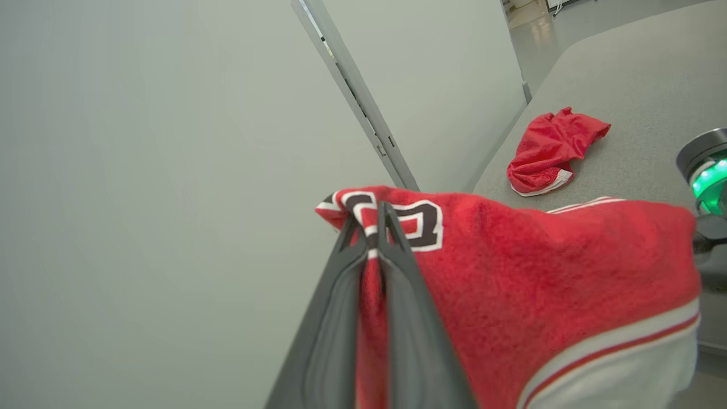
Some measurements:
point (506, 100) or point (292, 203) in front: Point (292, 203)
point (485, 27) depth: 44 in
depth order point (281, 340) vs point (178, 231) - farther: Point (281, 340)
point (638, 134) z distance from camera: 19 in
point (119, 86) depth: 17 in
point (485, 27) to point (292, 203) dist: 43 in
